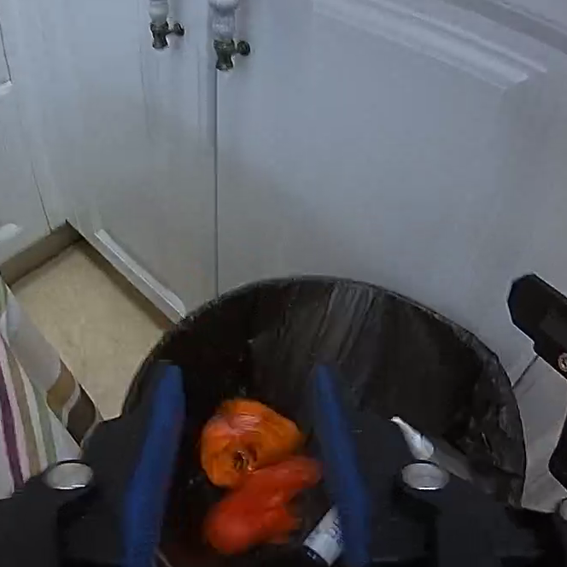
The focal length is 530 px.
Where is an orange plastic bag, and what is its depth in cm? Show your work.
Position in the image: (245, 437)
Edge pixels: (200, 461), (281, 415)
Apparent span = √((281 − 200)² + (461 − 415)²) = 93 px
Real span ≈ 7.3 cm
Depth = focal length × real span ÷ apparent span = 530 × 7.3 ÷ 93 = 41.6 cm
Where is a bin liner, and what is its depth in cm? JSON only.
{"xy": [259, 341], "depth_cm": 42.6}
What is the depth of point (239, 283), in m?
0.600
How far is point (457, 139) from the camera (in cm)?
31.0
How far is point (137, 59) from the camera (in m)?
0.503
